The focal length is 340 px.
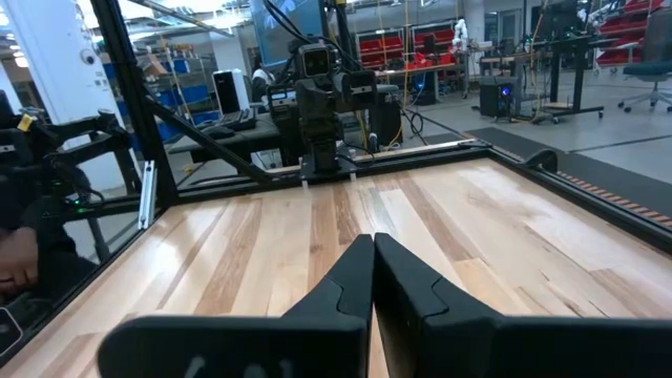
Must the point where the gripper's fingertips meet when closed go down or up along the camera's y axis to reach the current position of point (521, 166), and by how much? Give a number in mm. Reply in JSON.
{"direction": "up", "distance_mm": 67}

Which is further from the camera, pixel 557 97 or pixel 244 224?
pixel 557 97

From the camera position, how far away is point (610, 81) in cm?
452.7

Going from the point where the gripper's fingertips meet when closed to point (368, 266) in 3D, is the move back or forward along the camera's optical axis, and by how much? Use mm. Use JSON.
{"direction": "back", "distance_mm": 28}

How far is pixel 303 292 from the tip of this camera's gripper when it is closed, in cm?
31.9

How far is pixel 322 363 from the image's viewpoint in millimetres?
35

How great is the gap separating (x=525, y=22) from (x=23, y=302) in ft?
18.468

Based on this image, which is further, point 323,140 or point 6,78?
point 6,78

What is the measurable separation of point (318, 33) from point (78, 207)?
2.533 ft

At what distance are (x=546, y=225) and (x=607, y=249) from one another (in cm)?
8.0

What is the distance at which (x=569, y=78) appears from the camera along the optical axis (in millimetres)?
4556

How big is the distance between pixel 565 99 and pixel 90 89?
5.751m

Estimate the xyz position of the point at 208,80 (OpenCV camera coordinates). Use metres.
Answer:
(-1.791, -1.514, 4.653)

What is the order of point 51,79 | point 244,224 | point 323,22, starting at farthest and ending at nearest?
1. point 51,79
2. point 323,22
3. point 244,224

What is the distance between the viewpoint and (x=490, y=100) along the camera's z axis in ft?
15.742

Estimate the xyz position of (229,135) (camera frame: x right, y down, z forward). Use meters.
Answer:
(-0.369, -0.185, 1.146)

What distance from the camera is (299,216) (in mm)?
621

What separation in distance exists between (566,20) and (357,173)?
486.1 cm

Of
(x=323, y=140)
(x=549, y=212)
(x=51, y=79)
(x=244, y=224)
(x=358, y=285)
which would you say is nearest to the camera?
(x=358, y=285)

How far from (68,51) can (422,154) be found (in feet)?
13.779

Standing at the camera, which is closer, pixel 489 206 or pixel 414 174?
pixel 489 206

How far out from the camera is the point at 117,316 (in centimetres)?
41.0

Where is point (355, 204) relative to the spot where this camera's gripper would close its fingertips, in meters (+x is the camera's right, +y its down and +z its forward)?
(0.019, 0.006, 0.531)

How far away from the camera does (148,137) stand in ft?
2.357

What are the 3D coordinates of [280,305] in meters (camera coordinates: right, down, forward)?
(-0.067, 0.130, 0.390)

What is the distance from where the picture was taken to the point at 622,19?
13.936 feet

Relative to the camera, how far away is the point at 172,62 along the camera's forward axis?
4.432m
